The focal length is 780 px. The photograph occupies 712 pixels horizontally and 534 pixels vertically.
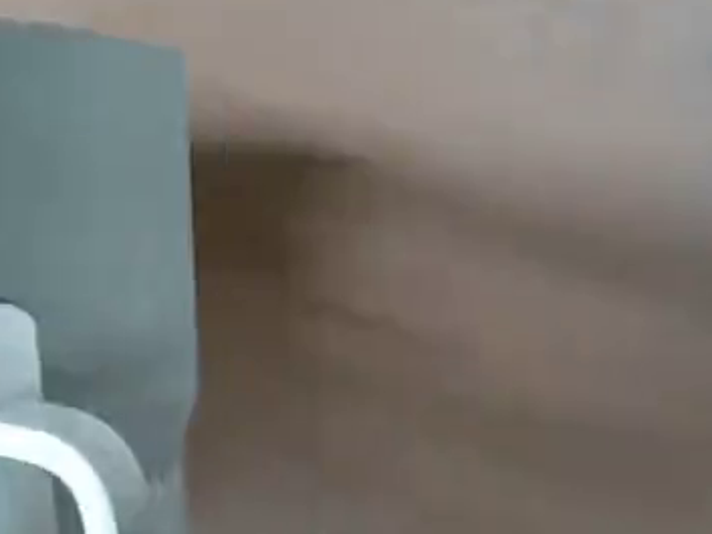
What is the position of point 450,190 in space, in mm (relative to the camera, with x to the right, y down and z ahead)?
(43, -34, 366)

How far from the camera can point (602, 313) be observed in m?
0.356

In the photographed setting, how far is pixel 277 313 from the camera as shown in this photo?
406 mm

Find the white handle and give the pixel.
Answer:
(57, 468)

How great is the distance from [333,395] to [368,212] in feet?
0.322

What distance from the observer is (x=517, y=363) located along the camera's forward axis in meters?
0.372

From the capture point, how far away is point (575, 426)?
0.370 metres

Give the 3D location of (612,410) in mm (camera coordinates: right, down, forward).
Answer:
(117, 66, 363)

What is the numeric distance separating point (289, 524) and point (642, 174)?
0.258m

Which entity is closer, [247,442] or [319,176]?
[319,176]

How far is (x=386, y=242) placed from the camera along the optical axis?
380mm

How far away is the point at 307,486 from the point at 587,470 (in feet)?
0.483

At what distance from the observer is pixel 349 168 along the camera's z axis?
37.9cm

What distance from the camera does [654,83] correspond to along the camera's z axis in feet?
1.090

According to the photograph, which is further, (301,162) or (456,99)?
(301,162)

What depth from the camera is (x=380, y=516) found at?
0.411 metres

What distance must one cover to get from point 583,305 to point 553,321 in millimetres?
15

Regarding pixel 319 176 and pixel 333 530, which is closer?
pixel 319 176
